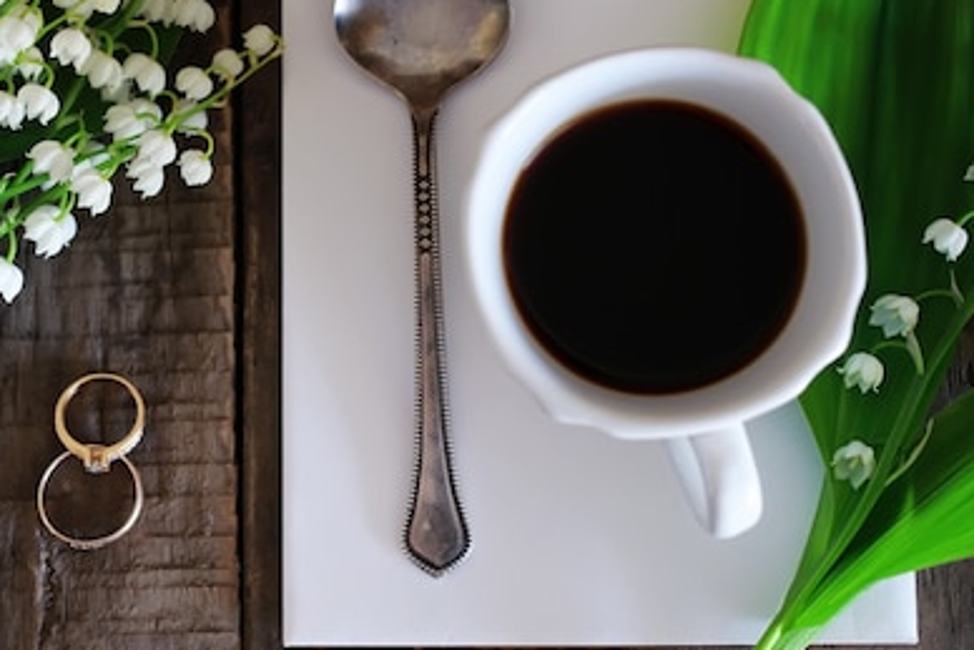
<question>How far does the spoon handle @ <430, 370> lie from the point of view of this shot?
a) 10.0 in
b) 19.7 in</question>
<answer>b</answer>
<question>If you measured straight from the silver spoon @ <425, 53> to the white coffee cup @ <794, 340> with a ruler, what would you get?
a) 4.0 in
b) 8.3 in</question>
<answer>a</answer>
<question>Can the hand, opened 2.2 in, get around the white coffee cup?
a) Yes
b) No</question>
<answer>b</answer>
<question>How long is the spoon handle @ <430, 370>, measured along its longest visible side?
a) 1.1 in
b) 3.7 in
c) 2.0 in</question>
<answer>b</answer>
